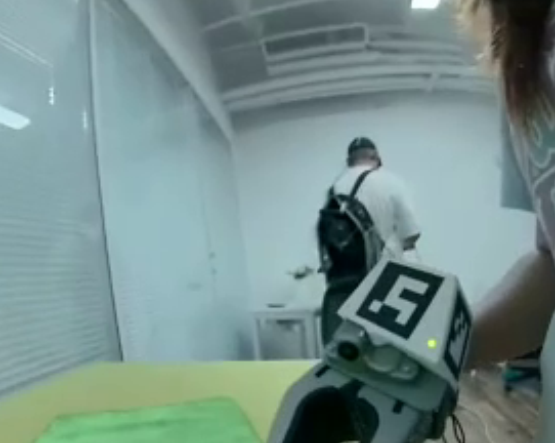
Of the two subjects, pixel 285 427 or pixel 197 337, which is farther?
pixel 197 337

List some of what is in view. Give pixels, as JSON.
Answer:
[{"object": "distant person", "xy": [363, 220]}]

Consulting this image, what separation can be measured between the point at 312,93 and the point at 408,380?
319.5 centimetres

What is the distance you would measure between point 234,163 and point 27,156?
264.4 cm

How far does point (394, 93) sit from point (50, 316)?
3.74 meters

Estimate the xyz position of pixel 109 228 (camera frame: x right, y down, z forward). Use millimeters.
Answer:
(-526, -5, 920)

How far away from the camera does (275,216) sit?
3.13 metres

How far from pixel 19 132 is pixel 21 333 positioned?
500mm

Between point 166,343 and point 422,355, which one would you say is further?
point 166,343

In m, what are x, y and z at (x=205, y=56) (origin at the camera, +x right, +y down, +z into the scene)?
(-0.544, -1.472, 2.757)

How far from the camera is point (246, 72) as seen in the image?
311.1 cm

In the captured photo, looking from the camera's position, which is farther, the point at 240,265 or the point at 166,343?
the point at 240,265

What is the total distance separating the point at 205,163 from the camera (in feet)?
7.26

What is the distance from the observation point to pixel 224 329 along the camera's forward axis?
1.98m

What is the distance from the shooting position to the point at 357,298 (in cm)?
25.6

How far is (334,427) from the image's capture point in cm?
23.1

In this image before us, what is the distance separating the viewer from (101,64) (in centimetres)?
107.2

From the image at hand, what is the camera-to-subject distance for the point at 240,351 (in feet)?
7.69
